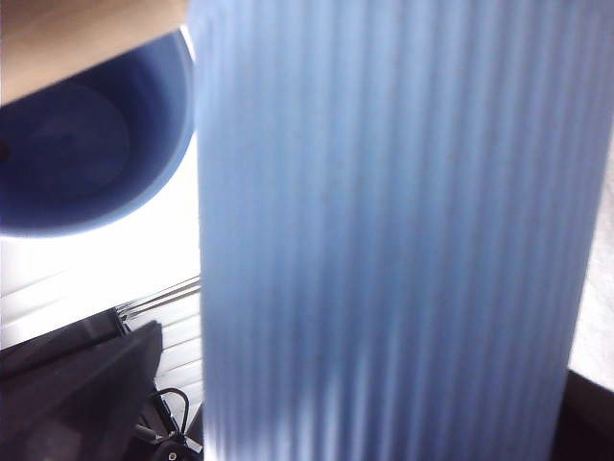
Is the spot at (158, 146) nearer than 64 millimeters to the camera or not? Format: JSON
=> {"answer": false}
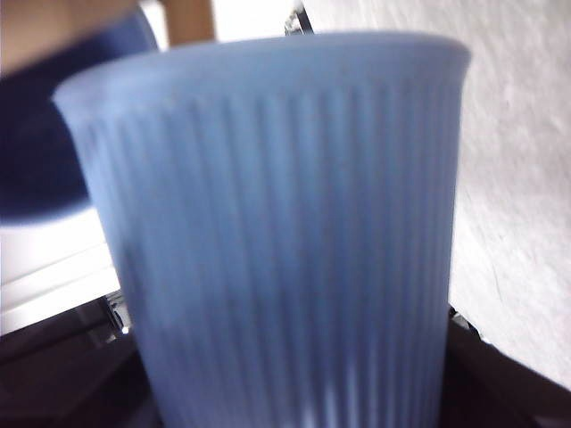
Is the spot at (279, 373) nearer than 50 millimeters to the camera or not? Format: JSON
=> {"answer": false}
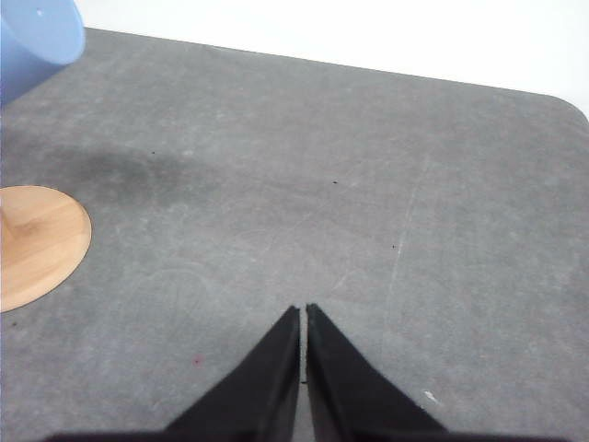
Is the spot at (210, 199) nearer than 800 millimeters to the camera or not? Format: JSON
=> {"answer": true}
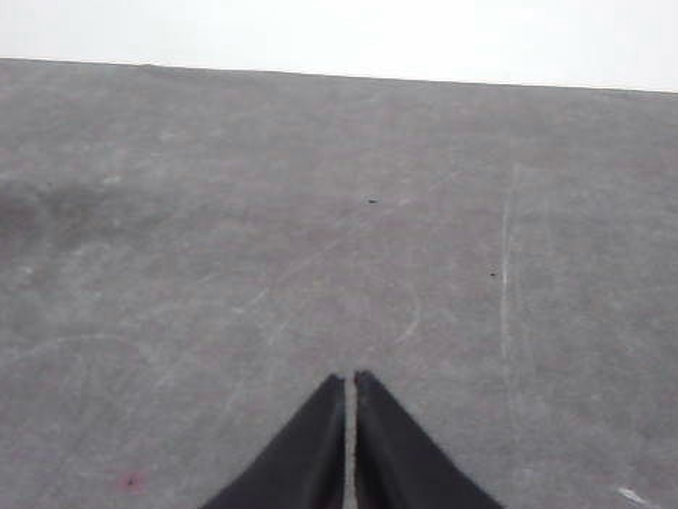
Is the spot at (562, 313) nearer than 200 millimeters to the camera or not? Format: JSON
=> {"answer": false}
